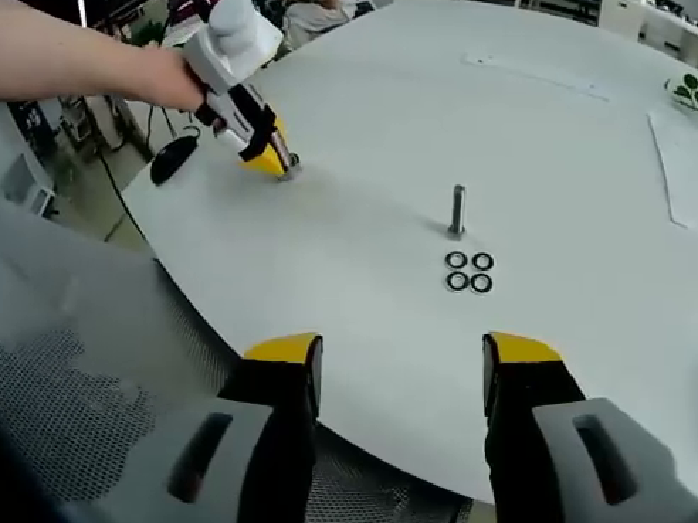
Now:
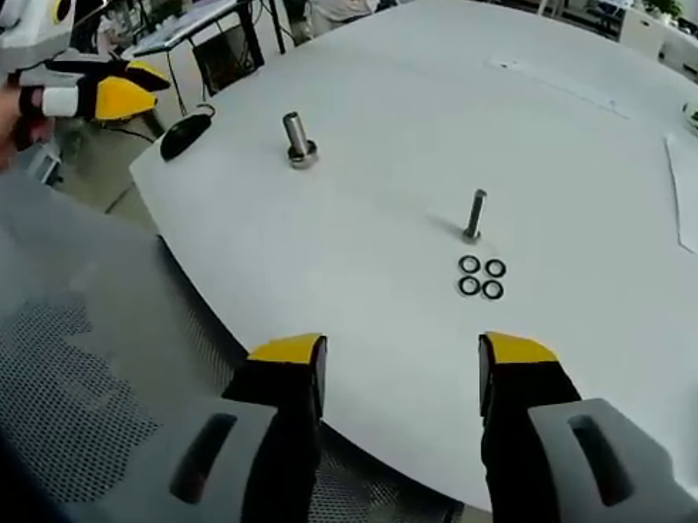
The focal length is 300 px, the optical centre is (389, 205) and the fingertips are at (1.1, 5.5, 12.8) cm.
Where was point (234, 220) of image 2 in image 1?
[225, 237]
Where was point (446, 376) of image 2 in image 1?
[439, 369]
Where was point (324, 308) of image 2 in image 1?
[316, 313]
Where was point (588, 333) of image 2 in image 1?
[582, 319]
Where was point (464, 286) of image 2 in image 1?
[453, 281]
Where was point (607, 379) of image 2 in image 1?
[605, 363]
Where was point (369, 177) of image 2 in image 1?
[353, 184]
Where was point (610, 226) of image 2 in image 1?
[598, 210]
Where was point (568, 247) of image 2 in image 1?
[555, 235]
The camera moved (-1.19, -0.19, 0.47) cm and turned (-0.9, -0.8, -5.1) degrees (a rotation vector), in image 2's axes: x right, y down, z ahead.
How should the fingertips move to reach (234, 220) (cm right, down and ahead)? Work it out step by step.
Same point in image 1: (225, 237)
Lens distortion: too large to triangulate
Depth ~ 30.7 cm
Right of the camera ~ -17.5 cm
Down from the camera ~ 1.7 cm
Offset = (right, down, depth) - fingertips = (-17.5, 1.7, 30.7) - (1.1, 5.5, 12.8) = (-18.6, -3.8, 17.9) cm
Between the fingers? no
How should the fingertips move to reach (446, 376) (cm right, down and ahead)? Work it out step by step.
Same point in image 1: (439, 369)
Lens distortion: too large to triangulate
Depth ~ 19.4 cm
Right of the camera ~ 4.2 cm
Down from the camera ~ 12.7 cm
Offset = (right, down, depth) - fingertips = (4.2, 12.7, 19.4) - (1.1, 5.5, 12.8) = (3.1, 7.2, 6.6) cm
Between the fingers? no
